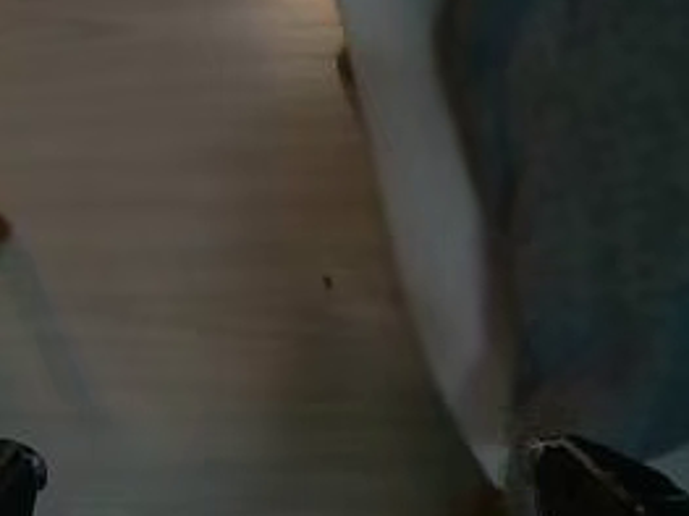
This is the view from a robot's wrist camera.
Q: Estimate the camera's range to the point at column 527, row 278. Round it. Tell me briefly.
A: Around 25cm.
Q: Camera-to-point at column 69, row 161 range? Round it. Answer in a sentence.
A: It's about 83cm away.
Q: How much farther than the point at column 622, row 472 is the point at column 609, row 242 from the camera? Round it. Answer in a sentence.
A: Depth difference is 13cm.
